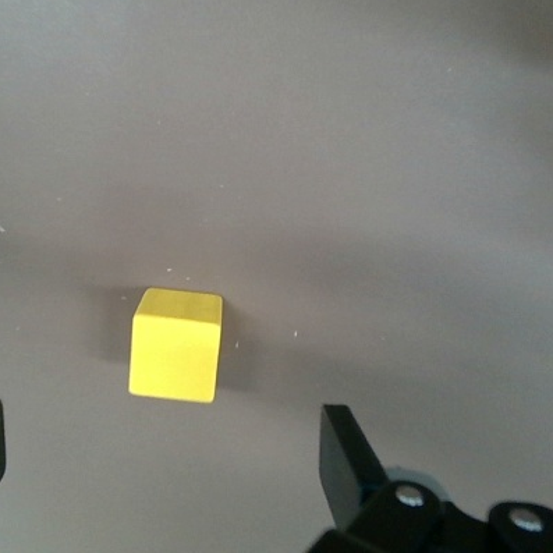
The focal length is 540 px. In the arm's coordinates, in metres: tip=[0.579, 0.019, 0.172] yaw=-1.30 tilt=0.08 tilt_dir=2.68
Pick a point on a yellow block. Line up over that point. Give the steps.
Yellow block: at (176, 330)
Where the gripper would land: (198, 264)
Error right in the picture ≈ -0.011 m
Error up in the picture ≈ -0.025 m
Picture right, in the arm's axes = (cos(yaw), sin(yaw)) = (cos(-1.30), sin(-1.30)) = (0.267, -0.964)
Picture up, in the arm's axes = (-sin(yaw), cos(yaw)) = (0.964, 0.267)
Move = error right × picture right + error up × picture up = -0.011 × (0.267, -0.964) + (-0.025) × (0.964, 0.267) = (-0.027, 0.004) m
Goal = tip + move = (0.579, 0.019) + (-0.027, 0.004) = (0.552, 0.023) m
Distance to move = √((-0.027)² + 0.004²) = 0.027 m
Already lined up (within 0.02 m)? 0.027 ≥ 0.02, so no
